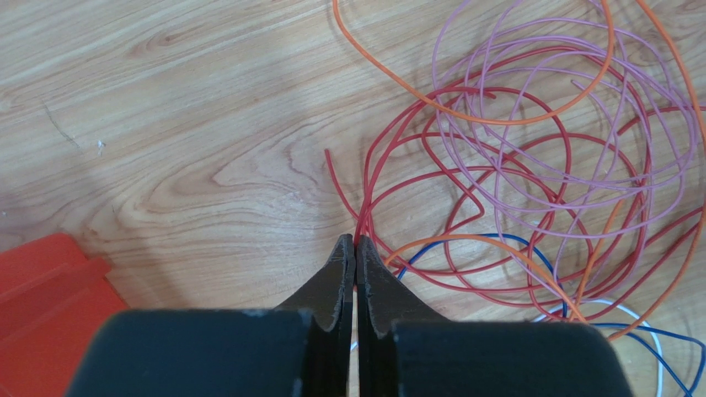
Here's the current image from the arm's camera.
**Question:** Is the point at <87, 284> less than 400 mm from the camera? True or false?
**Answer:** true

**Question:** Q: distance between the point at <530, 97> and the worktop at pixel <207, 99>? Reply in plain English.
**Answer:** Measured in 3D, the distance from the point at <530, 97> to the worktop at pixel <207, 99> is 153 mm.

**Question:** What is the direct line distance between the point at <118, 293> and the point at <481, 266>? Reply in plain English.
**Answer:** A string stretched from the point at <118, 293> to the point at <481, 266> would measure 196 mm.

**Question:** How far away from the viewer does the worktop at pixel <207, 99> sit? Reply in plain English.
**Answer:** In camera coordinates, the worktop at pixel <207, 99> has a depth of 171 mm.

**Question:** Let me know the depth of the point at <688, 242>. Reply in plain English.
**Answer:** Relative to the camera, the point at <688, 242> sits at a depth of 186 mm.

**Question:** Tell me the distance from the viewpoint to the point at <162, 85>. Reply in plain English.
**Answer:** The point at <162, 85> has a depth from the camera of 169 mm.

